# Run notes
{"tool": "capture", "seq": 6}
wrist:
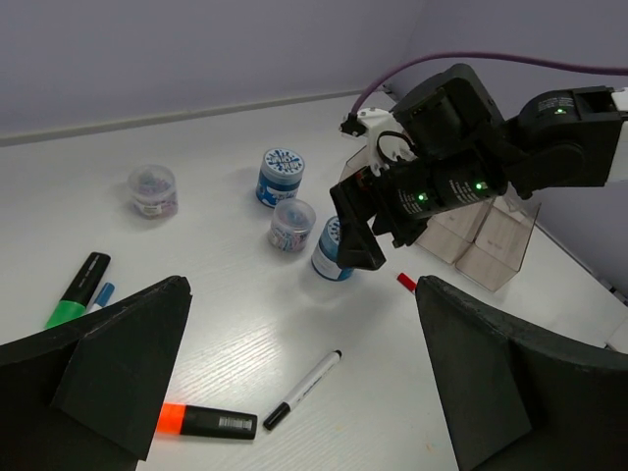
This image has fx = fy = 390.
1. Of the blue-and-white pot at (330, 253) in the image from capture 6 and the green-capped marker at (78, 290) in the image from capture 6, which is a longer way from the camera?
the blue-and-white pot
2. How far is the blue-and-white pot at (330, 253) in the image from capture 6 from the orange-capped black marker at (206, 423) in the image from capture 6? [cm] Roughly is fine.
approximately 24 cm
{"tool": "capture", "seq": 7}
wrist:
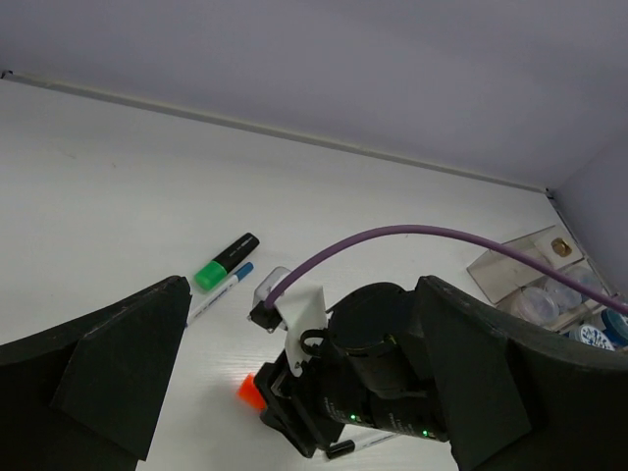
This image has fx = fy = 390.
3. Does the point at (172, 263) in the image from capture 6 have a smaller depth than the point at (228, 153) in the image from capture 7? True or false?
true
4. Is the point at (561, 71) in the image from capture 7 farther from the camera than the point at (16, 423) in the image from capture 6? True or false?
true
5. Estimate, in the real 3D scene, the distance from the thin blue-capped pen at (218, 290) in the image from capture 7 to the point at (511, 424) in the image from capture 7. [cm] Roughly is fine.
approximately 41 cm
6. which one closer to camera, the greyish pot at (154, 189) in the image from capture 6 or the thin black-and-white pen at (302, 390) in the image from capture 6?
the thin black-and-white pen
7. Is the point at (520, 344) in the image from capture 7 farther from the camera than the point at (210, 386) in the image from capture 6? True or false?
false
